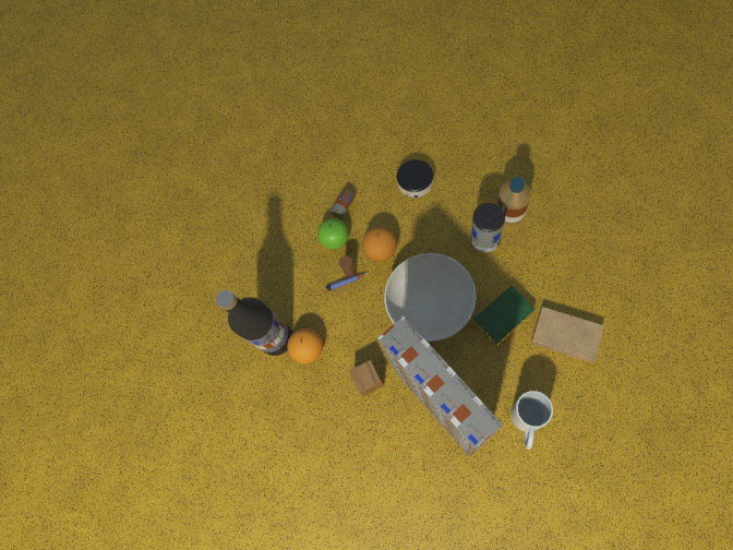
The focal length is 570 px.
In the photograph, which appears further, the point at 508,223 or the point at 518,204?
the point at 508,223

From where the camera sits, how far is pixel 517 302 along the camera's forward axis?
1186 mm

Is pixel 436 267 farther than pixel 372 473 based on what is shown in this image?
Yes

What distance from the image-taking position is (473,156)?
1.349 m

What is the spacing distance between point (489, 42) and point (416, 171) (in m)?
0.432

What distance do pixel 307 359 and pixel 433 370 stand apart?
0.392 metres

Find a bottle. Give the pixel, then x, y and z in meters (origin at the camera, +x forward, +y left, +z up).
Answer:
[514, 200], at (1.181, -0.311, 0.156)

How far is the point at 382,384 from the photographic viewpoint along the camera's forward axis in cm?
117.9

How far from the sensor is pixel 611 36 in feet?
4.616

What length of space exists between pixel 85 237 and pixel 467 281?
3.016 feet

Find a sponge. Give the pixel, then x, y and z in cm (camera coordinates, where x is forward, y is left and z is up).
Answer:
[503,315], at (118.1, -28.7, -8.5)

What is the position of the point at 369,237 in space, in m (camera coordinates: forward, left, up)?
(1.243, -0.008, 0.082)

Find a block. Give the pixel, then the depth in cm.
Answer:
(367,378), 115.0 cm

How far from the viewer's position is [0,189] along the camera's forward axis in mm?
1503

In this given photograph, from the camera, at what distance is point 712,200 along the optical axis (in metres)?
1.230

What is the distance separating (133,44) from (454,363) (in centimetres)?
122.6

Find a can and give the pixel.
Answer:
(415,178)

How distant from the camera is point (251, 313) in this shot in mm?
1055

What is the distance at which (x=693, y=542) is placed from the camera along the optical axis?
3.353 ft

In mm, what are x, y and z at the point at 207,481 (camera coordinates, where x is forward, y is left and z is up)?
(1188, 320, -420)
